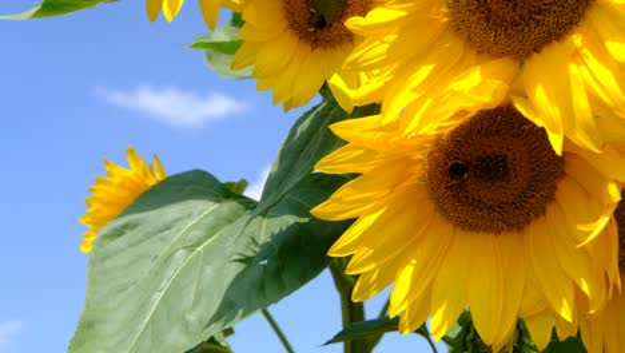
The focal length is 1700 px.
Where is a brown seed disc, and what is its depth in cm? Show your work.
Pixel: (493, 173)
Edges: (429, 190), (561, 157)
Apparent size = √((561 - 429)² + (190 - 157)²) = 136 px
Actual size ≈ 6.9 cm
Distance from the camera = focal length · actual size / apparent size = 1700 · 6.9 / 136 = 86.2 cm
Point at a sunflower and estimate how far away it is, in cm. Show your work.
Pixel: (469, 219)
Edges: (317, 166), (608, 270)
Apparent size = √((608 - 317)² + (270 - 166)²) = 309 px
Actual size ≈ 15.5 cm
Distance from the camera = focal length · actual size / apparent size = 1700 · 15.5 / 309 = 85.3 cm
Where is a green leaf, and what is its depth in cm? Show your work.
Pixel: (307, 147)
Edges: (258, 207), (370, 104)
Apparent size = √((370 - 258)² + (207 - 104)²) = 152 px
Actual size ≈ 8.4 cm
Distance from the camera = focal length · actual size / apparent size = 1700 · 8.4 / 152 = 93.9 cm
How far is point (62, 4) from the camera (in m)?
1.025
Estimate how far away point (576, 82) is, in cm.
76.2
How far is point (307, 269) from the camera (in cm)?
93.7
